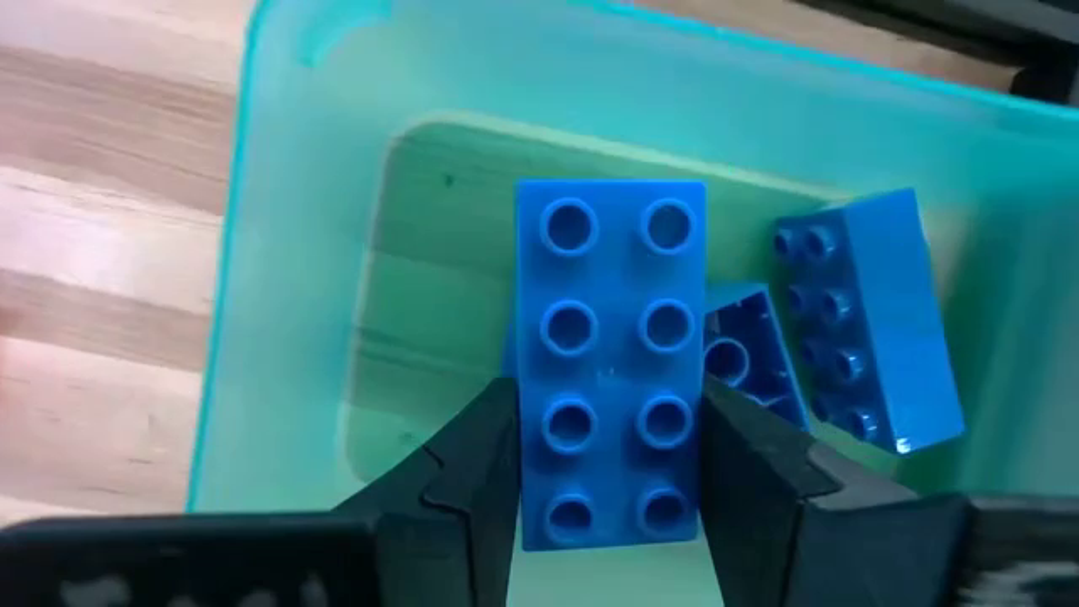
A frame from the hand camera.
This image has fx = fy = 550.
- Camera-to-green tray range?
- 14.6 cm
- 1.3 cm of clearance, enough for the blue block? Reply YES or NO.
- NO
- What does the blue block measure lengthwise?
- 6.1 cm
